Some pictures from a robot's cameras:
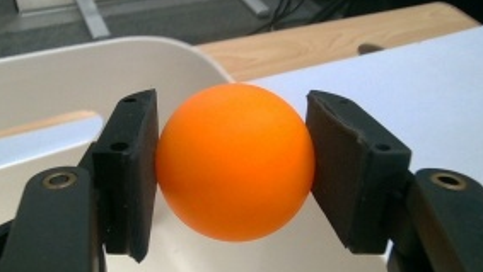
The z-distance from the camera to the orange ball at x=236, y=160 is 9.1 centimeters.
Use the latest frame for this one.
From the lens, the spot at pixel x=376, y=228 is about 8.8 centimeters away.
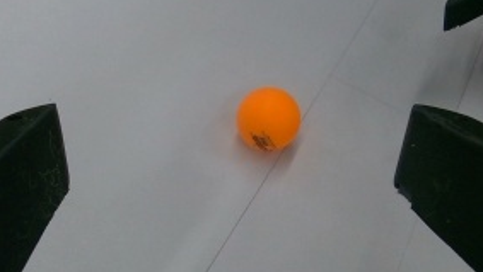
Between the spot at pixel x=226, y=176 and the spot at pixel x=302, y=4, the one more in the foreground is the spot at pixel x=226, y=176.
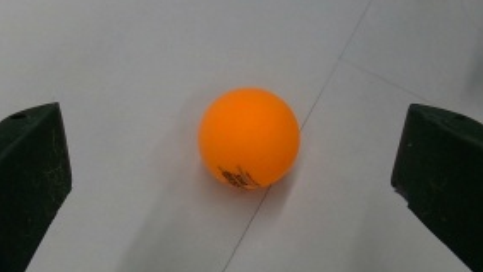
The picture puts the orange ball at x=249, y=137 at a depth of 13.1 centimeters.
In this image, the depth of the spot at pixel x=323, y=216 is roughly 16.0 centimeters.
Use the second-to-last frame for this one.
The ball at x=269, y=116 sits 22.1 centimeters from the camera.
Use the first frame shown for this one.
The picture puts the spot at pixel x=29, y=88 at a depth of 16.0 centimeters.
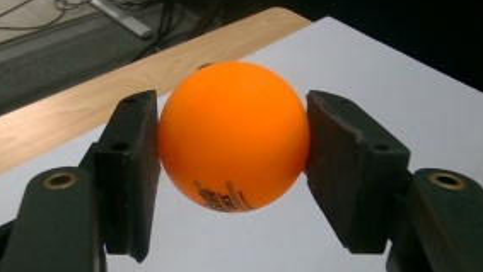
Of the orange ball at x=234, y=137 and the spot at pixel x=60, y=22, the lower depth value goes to the orange ball at x=234, y=137.
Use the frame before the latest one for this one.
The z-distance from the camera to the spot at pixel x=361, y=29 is 21.5 centimeters.
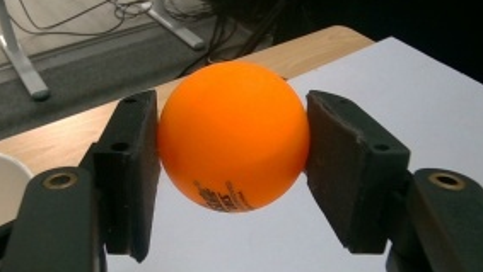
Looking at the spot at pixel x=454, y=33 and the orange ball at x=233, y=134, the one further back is the spot at pixel x=454, y=33.
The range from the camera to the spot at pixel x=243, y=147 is 8.3 centimeters.
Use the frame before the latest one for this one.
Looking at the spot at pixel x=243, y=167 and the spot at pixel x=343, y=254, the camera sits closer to the spot at pixel x=243, y=167.
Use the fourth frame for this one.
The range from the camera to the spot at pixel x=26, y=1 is 192.8 centimeters.
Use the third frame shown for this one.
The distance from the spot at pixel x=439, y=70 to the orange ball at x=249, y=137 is 13.2 centimeters.
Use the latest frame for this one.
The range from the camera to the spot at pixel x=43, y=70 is 159.7 centimeters.
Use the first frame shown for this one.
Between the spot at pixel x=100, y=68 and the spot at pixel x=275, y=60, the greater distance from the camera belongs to the spot at pixel x=275, y=60.
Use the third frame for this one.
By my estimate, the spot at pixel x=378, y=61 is 20.5 centimeters from the camera.
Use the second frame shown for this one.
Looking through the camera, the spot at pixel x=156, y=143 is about 24.1 centimeters away.
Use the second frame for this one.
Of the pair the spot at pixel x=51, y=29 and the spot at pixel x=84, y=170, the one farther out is the spot at pixel x=51, y=29.
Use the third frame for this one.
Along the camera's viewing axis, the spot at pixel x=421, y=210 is 9.3 centimeters out.
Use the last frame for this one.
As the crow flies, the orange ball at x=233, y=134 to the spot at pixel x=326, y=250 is 27.4 centimeters.
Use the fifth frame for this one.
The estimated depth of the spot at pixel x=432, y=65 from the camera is 61.0 centimeters.
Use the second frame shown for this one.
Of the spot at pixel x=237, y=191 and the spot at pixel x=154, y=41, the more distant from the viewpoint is the spot at pixel x=154, y=41.
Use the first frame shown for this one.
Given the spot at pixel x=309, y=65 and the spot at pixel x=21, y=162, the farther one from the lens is the spot at pixel x=309, y=65.
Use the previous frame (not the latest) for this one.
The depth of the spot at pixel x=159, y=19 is 198.4 centimeters.
